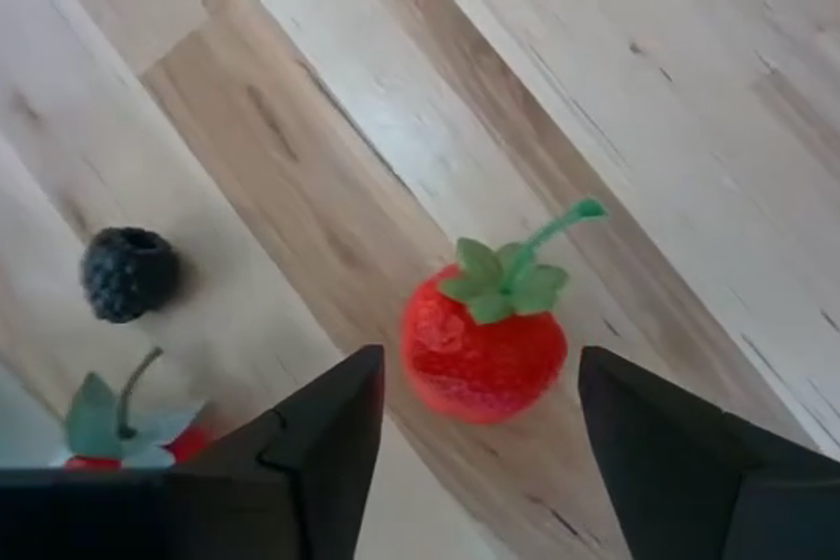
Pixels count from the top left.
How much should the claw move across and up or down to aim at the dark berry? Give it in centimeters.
I'd say 9.2 centimeters left and 1.6 centimeters up.
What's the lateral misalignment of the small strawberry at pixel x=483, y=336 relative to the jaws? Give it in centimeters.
Maybe 0.3 centimeters left.
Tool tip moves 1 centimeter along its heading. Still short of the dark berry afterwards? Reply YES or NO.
YES.
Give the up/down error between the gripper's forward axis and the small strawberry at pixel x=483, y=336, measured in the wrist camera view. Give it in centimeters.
Nudge it 0.9 centimeters up.
